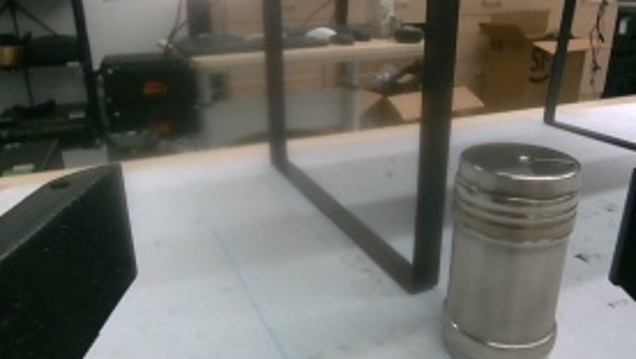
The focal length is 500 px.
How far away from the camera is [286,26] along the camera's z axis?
379 mm

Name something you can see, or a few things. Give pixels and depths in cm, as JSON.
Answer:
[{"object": "can", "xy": [510, 261], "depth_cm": 16.8}]

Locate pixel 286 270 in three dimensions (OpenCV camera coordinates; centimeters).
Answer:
(-1.6, 4.7, 25.8)

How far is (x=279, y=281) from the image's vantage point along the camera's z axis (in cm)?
24.9

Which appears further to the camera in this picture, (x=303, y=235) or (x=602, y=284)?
(x=303, y=235)

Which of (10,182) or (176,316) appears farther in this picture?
(10,182)

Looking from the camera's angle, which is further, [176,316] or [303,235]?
[303,235]

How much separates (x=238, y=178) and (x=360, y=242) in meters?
0.138

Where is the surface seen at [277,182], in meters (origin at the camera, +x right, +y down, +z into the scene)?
(-0.030, 0.002, 0.372)

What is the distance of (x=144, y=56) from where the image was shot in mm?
2834

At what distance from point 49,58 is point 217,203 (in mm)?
2604

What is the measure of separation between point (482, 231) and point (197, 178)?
0.858 feet

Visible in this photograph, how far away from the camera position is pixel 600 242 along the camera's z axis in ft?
0.920

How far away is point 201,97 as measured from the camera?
1.671m

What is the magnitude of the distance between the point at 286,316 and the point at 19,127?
2739 millimetres

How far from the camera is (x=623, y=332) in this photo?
8.20 inches

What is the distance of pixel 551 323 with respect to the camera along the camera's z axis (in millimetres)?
182

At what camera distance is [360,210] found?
32.1cm
